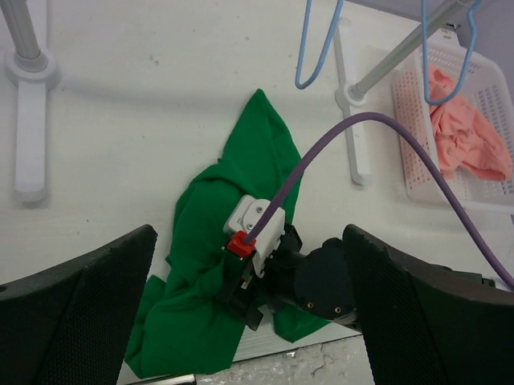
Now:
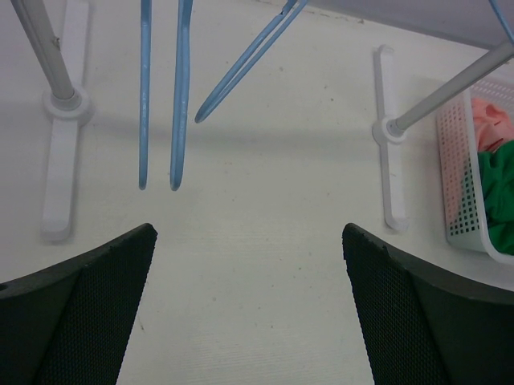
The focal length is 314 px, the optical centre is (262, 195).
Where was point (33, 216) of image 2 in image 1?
[4, 180]
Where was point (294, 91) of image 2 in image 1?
[260, 59]
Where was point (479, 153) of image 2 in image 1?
[431, 114]
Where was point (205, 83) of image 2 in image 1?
[173, 49]
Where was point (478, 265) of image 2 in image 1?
[434, 215]
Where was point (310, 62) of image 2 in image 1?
[274, 32]
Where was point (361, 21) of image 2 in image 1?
out of view
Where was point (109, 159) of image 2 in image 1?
[81, 123]
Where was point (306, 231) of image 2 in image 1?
hidden
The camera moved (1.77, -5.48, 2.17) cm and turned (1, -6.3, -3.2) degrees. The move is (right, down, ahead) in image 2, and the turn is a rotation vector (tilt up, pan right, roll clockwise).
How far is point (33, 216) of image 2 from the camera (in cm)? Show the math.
Same point in image 1: (4, 180)
Lens distortion: small
Without the rotation = (4, 180) rotated by (-1, 6.3, 3.2) degrees = (58, 174)
Parallax in y = 174 - 216 = -42 px
Pixels from centre = 174 - 195 = -21 px
Depth = (focal length × move down - pixels from centre × move ahead) / parallax = (314 × (-5.48) - (-21) × 2.17) / (-42) = (-1720.72 - (-45.57)) / (-42) = -1675.15 / (-42) = 39.9 cm
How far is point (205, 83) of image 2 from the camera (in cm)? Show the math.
Same point in image 1: (173, 49)
Lens distortion: small
Without the rotation = (173, 49) rotated by (-1, 6.3, 3.2) degrees = (218, 55)
Parallax in y = 55 - 83 = -28 px
Pixels from centre = 55 - 195 = -140 px
Depth = (focal length × move down - pixels from centre × move ahead) / parallax = (314 × (-5.48) - (-140) × 2.17) / (-28) = (-1720.72 - (-303.8)) / (-28) = -1416.92 / (-28) = 50.6 cm
